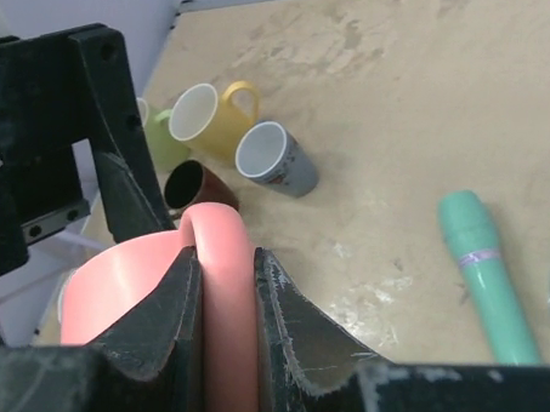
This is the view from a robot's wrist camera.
| camera range to the spot at pixel (335, 310) | 22.1 inches |
| measured depth of the spot at pixel (385, 149) | 23.7 inches |
| spatial distance the spot at pixel (385, 149) to the spot at pixel (26, 126) | 17.7 inches |
| lens-to-spot at pixel (142, 165) distance | 8.8 inches |
| depth diff the spot at pixel (489, 45) - the spot at pixel (457, 224) | 3.7 inches |
| the spot at pixel (489, 45) to the spot at pixel (335, 310) straight line | 12.9 inches |
| the spot at pixel (26, 126) observed depth | 8.5 inches |
